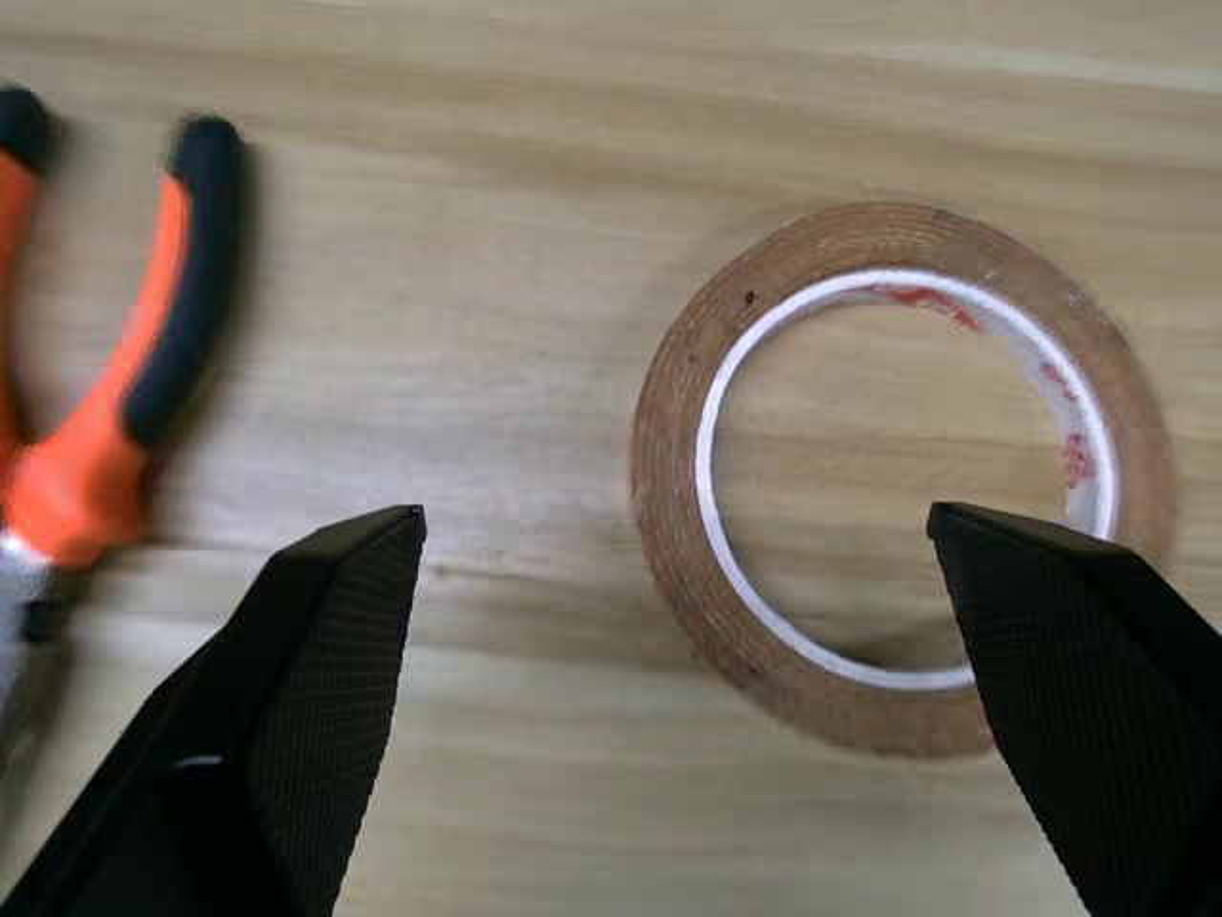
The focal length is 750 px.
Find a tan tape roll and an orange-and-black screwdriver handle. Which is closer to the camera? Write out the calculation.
Tan tape roll: pixel (863, 253), depth ≈ 17.7 cm
Orange-and-black screwdriver handle: pixel (73, 507), depth ≈ 14.4 cm
Depths: 14.4 < 17.7
Closer to the camera: orange-and-black screwdriver handle
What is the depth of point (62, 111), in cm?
16.7
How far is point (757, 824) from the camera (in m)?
0.159
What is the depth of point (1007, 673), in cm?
8.5
